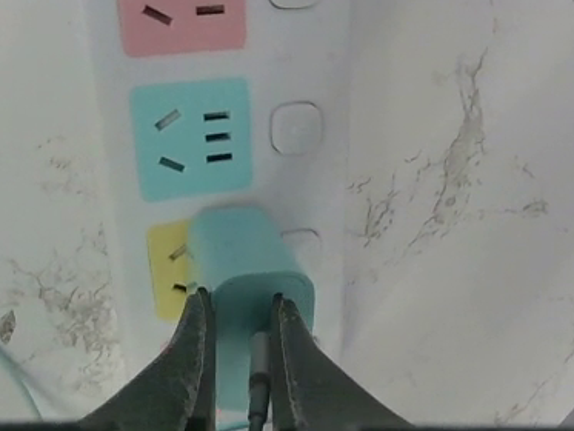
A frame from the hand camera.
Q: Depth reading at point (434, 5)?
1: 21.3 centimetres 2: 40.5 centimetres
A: 1
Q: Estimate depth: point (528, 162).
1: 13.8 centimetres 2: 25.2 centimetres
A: 2
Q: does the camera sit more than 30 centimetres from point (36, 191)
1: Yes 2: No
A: 2
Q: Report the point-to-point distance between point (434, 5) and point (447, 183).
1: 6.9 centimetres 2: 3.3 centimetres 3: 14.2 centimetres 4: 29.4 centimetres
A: 1
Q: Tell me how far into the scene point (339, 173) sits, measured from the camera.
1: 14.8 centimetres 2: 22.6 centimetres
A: 2
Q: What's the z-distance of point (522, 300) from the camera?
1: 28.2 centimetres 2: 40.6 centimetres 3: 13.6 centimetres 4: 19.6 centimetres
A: 1
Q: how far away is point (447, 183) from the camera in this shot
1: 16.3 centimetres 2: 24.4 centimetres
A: 2
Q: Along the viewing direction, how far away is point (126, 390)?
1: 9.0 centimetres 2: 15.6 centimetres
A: 1
